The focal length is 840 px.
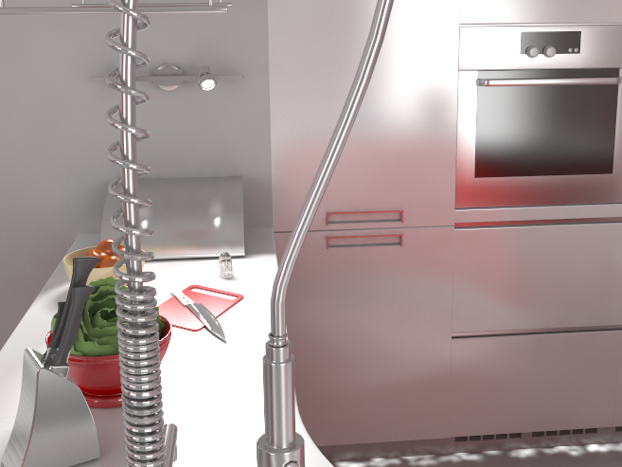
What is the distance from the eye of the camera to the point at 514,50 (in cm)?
263

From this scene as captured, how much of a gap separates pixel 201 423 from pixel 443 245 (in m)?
1.47

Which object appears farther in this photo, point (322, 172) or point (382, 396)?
point (382, 396)

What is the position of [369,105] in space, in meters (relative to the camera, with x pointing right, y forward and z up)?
(0.19, 2.64, 0.40)

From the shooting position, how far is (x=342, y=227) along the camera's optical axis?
8.98ft

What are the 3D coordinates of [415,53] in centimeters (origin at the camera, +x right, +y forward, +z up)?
(33, 260, 57)

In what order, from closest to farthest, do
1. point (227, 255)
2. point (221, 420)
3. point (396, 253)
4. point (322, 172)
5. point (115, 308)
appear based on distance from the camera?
point (322, 172) → point (221, 420) → point (115, 308) → point (227, 255) → point (396, 253)

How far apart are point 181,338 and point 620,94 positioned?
5.53 ft

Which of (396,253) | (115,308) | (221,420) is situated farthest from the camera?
(396,253)

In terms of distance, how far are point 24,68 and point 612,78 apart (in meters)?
1.83

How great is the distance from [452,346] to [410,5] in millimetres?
1152

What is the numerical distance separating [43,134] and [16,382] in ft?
3.66

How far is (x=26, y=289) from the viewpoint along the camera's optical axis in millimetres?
2708

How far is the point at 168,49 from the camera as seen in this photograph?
2.54m

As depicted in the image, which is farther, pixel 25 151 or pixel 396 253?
pixel 396 253

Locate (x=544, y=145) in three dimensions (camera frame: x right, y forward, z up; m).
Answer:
(0.77, 2.72, 0.29)

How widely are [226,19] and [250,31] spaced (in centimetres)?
8

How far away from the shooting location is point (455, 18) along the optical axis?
8.47 feet

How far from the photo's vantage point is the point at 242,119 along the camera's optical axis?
262 centimetres

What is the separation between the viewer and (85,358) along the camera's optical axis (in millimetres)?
1489

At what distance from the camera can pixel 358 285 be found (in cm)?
280

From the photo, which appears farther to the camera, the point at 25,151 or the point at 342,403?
the point at 342,403

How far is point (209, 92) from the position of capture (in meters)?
2.59
